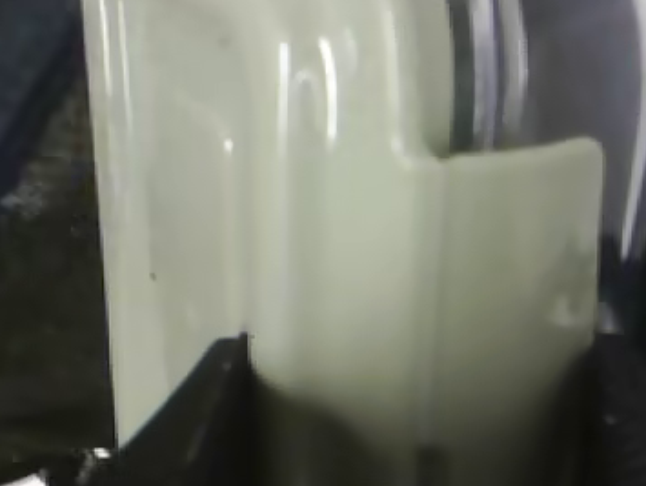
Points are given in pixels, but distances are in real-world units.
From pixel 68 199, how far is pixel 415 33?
0.468ft

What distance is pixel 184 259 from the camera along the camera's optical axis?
0.14 metres

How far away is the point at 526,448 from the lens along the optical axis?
101 mm

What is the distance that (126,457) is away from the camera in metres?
0.09

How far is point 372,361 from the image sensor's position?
0.10m

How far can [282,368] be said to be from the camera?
10.4cm

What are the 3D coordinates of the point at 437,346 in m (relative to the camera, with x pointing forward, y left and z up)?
(0.095, -0.012, -0.011)

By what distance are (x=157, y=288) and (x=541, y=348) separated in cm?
7.8

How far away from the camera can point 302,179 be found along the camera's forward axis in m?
0.10

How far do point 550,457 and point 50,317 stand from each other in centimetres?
14.9

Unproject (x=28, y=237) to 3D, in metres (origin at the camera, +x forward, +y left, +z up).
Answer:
(0.216, 0.067, 0.001)

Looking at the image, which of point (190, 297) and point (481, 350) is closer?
point (481, 350)

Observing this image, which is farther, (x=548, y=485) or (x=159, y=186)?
(x=159, y=186)

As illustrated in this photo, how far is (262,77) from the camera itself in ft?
0.33

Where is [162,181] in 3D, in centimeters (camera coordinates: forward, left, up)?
(14.5, 2.5, 1.0)

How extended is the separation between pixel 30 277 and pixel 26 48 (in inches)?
2.08

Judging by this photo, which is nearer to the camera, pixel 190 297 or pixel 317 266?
pixel 317 266

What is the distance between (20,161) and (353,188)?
0.14m

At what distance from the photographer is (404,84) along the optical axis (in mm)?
90

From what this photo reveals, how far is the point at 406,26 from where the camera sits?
9.0cm

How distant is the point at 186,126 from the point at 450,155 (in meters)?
0.05
